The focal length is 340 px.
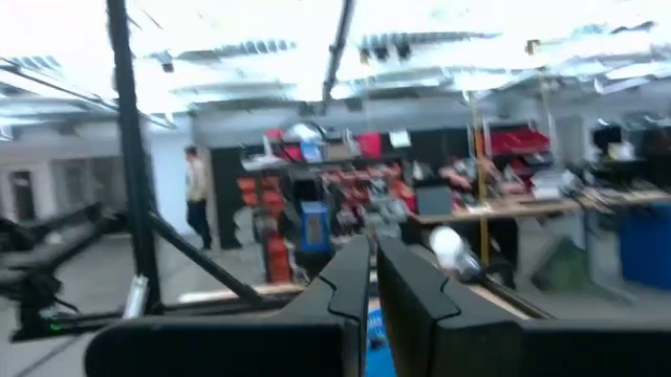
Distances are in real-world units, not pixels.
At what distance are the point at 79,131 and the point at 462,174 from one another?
14.066 ft

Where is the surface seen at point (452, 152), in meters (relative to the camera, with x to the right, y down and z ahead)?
(1.387, -0.455, 4.077)

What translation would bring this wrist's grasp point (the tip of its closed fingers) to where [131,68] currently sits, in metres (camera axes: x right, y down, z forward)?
(-0.433, -0.268, 0.579)

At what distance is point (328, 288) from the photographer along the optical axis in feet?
0.226

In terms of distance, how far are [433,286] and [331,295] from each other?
0.021 meters

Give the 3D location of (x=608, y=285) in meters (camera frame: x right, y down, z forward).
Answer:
(2.078, 0.732, 2.563)

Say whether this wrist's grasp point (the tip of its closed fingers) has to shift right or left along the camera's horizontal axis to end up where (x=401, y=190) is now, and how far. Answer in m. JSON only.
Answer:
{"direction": "right", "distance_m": 0.429}

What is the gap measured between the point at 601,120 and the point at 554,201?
8.599 ft

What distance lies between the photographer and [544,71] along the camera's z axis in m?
4.240

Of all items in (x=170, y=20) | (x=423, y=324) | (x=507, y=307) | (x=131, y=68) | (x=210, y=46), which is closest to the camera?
(x=423, y=324)

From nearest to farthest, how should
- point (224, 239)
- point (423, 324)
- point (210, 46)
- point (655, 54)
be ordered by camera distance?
point (423, 324) → point (210, 46) → point (224, 239) → point (655, 54)

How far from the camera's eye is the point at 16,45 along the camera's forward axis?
307.4cm

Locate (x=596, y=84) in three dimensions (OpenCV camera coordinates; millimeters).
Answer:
(3236, -1324, 4184)

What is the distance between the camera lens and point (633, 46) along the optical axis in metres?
3.942

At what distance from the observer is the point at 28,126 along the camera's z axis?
3884 millimetres

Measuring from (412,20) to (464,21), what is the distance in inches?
22.24

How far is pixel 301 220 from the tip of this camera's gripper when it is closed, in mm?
413

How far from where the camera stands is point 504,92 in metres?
4.277

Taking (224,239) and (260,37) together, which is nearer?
(260,37)

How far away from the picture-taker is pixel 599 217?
2609 mm

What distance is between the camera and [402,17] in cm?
329.8

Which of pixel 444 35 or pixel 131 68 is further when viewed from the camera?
pixel 444 35

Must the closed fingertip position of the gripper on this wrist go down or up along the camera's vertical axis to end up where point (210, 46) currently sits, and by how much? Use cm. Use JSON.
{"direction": "up", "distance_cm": 144.2}

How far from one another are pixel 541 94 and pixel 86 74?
528.6 cm

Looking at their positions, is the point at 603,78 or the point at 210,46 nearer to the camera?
the point at 210,46

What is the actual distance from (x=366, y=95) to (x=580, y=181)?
257.0 centimetres

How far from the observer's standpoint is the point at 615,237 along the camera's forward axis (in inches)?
106.23
